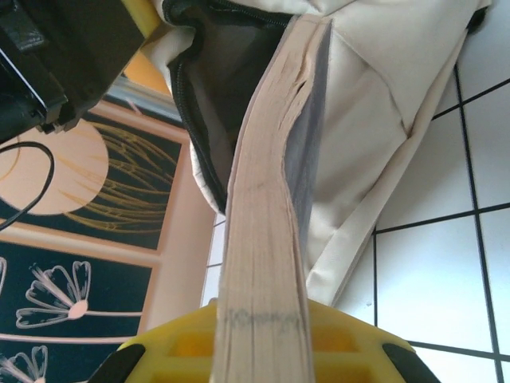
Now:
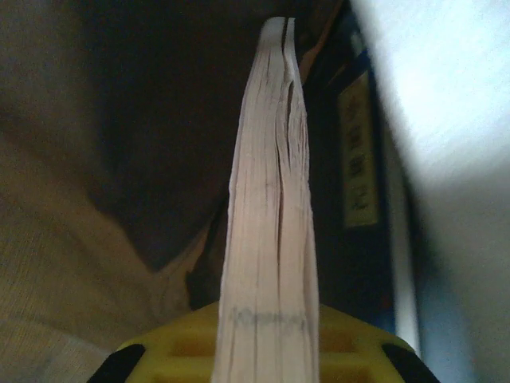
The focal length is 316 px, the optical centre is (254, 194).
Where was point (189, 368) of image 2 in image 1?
on the gripper
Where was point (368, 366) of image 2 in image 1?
on the gripper
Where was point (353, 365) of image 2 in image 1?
on the gripper
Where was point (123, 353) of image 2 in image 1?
on the gripper
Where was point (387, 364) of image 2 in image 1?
on the gripper
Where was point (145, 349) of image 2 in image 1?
on the gripper
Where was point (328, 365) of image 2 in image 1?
on the gripper
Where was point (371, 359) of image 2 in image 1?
on the gripper
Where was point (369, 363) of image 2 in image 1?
on the gripper
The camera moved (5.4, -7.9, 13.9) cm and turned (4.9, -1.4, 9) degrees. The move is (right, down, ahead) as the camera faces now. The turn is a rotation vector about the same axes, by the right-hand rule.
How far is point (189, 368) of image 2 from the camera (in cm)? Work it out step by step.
Same point in image 1: it moves with the camera, so can't triangulate
Depth ≈ 5.7 cm
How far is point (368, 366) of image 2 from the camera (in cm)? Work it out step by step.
Same point in image 1: it moves with the camera, so can't triangulate
Depth ≈ 5.5 cm
